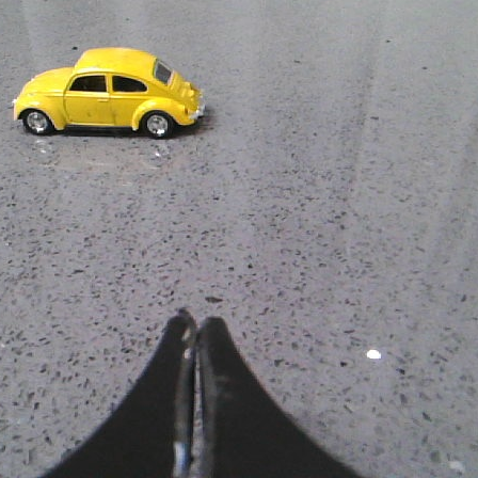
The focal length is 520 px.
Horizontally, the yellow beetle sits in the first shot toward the left.
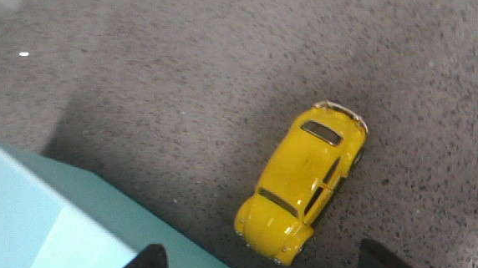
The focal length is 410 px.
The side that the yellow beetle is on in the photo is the right.
